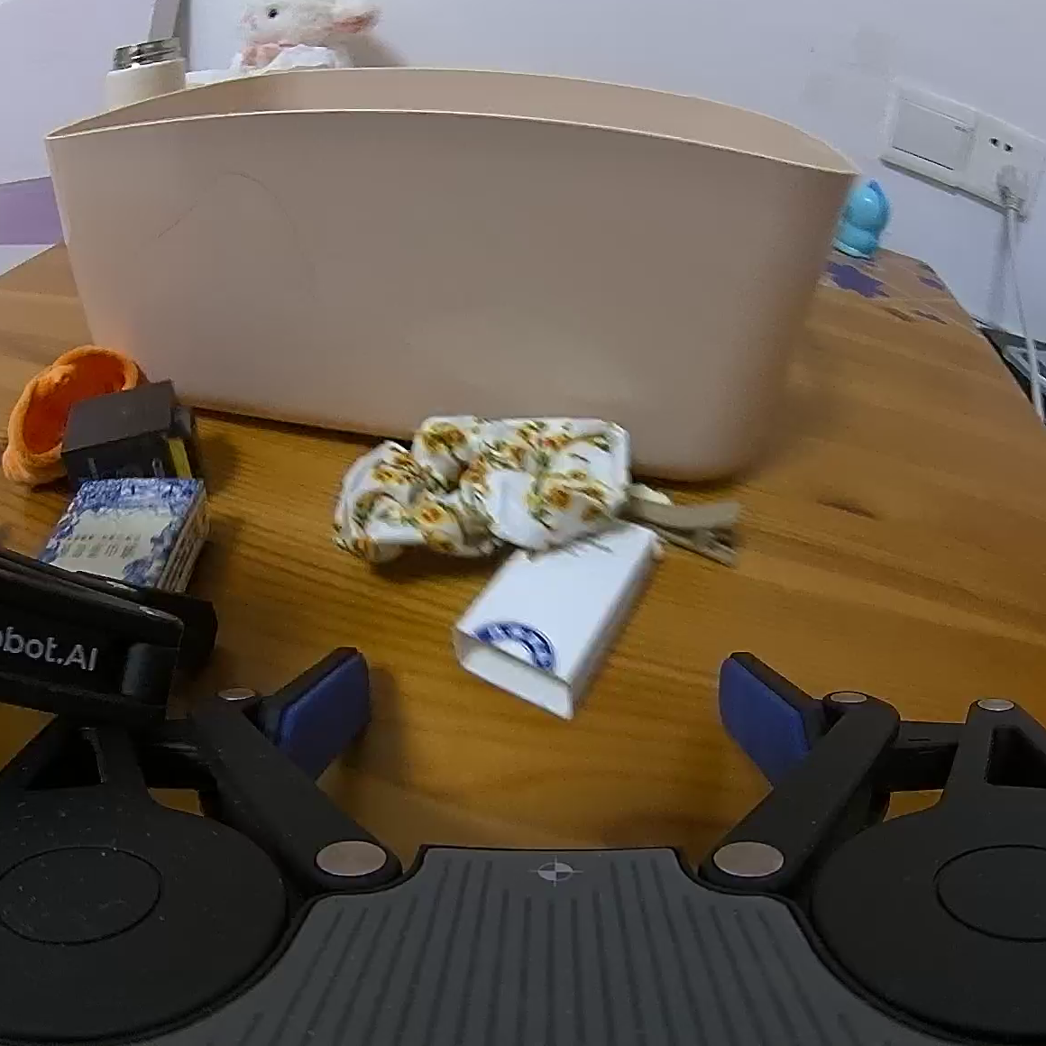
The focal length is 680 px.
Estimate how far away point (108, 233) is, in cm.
17.9
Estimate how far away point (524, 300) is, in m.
0.180
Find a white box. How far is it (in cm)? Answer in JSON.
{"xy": [559, 623], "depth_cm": 16.0}
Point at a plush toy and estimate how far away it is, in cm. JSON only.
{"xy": [298, 14], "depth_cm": 45.8}
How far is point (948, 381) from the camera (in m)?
0.342
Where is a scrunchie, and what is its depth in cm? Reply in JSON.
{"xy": [487, 488], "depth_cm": 17.8}
